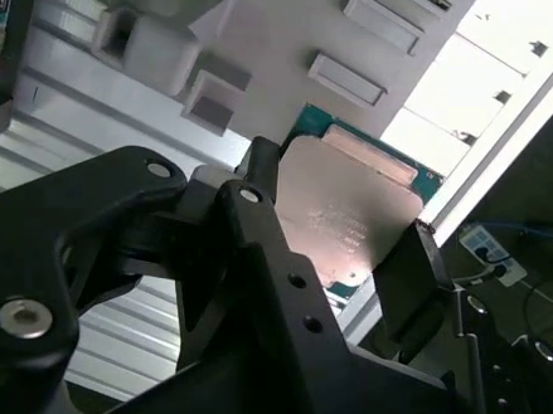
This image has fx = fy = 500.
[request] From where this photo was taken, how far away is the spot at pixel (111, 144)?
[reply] About 42.0 cm
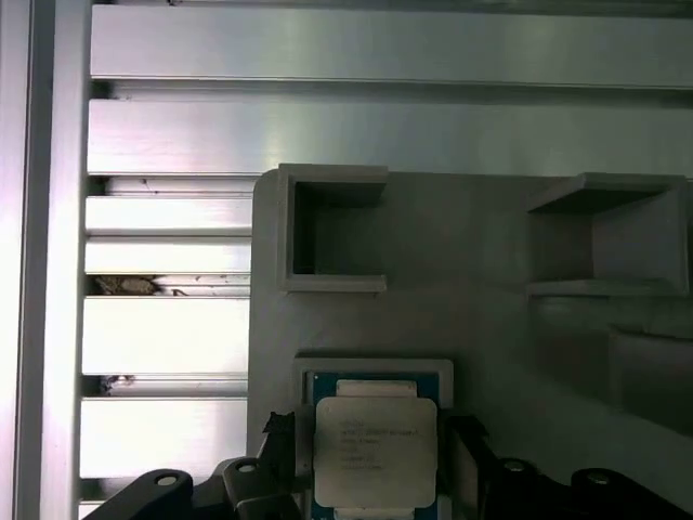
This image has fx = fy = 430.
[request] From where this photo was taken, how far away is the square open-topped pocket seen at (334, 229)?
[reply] About 16.8 cm
